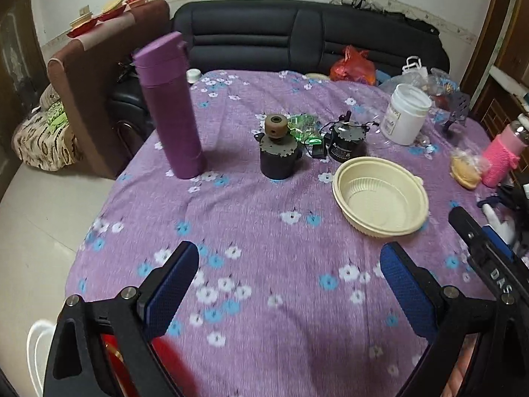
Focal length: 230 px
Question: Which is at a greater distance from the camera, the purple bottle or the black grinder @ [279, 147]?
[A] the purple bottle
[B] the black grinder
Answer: [B] the black grinder

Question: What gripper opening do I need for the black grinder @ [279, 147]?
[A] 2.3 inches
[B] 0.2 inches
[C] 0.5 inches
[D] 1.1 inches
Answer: [A] 2.3 inches

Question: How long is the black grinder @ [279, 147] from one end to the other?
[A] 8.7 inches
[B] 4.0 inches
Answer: [B] 4.0 inches

